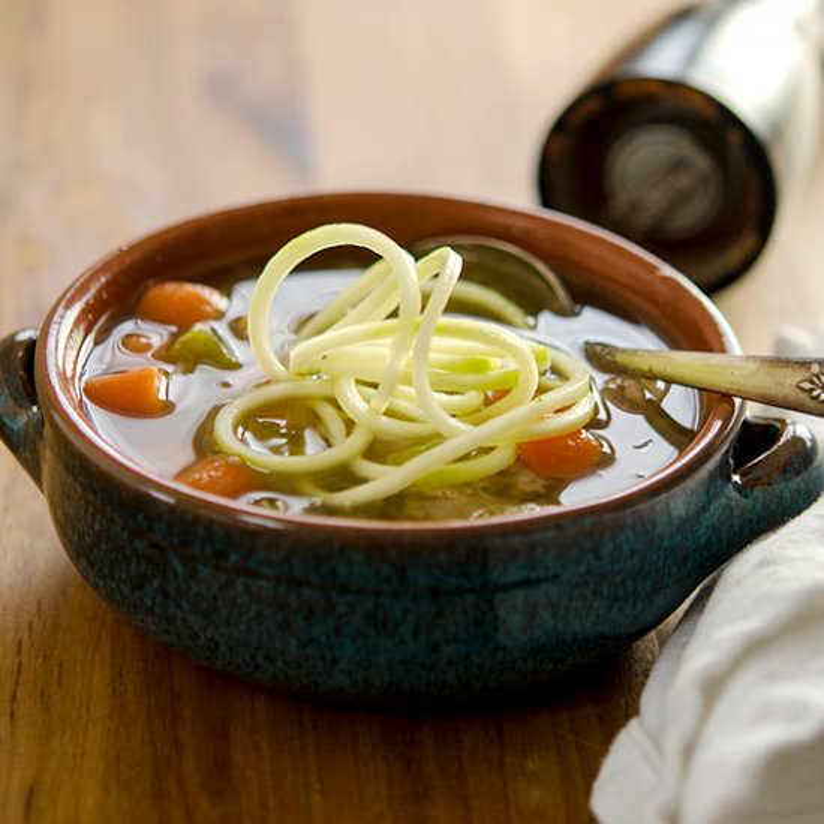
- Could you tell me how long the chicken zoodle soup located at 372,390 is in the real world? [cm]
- 12.0cm
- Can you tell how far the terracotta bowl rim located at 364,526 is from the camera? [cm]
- 40.8cm
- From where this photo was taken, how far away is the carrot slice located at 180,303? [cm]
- 50.0cm
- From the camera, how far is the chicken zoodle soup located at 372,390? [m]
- 0.467m
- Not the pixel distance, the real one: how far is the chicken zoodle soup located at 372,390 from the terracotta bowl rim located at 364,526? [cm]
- 6.4cm
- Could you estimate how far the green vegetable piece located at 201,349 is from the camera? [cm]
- 48.5cm
